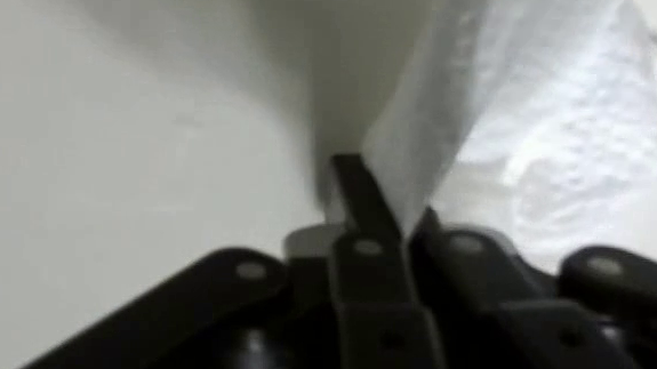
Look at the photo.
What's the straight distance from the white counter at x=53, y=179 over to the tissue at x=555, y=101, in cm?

10.0

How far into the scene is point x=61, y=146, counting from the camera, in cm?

16.9

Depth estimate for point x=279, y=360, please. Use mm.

125

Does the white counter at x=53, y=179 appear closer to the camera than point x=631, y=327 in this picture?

Nope

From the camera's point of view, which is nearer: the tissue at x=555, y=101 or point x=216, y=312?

point x=216, y=312

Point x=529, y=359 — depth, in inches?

4.0

